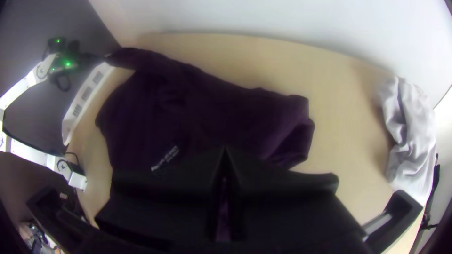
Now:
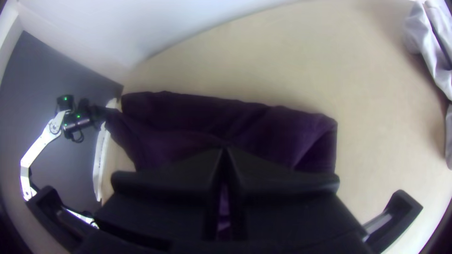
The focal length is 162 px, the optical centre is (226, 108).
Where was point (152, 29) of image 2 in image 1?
[184, 10]
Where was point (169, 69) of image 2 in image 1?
[193, 50]
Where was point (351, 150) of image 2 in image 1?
[319, 145]
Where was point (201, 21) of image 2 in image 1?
[230, 24]
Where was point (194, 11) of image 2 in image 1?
[229, 13]
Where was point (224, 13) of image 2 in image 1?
[252, 27]
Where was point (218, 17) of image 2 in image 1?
[245, 27]
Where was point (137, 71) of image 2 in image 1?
[153, 39]
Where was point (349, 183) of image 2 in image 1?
[315, 165]
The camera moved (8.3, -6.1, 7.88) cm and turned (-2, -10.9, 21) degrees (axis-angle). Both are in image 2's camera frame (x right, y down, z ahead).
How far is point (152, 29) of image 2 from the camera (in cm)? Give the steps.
Match in image 1: (184, 10)
Lens distortion: too large to triangulate
Depth: about 56.0 cm
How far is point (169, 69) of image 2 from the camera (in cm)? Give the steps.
Match in image 1: (193, 50)
Lens distortion: small
Corrected for the turn = (193, 50) rotated by (2, 10.9, -21) degrees = (204, 56)
Shift in x = 204 - 169 = 35 px
Pixels from centre = 204 - 226 = -22 px
Depth = (focal length * move right - pixels from centre * move ahead) / shift = (162 * 8.3 - (-22) * 7.88) / 35 = (1344.6 - (-173.36)) / 35 = 1517.96 / 35 = 43.4 cm
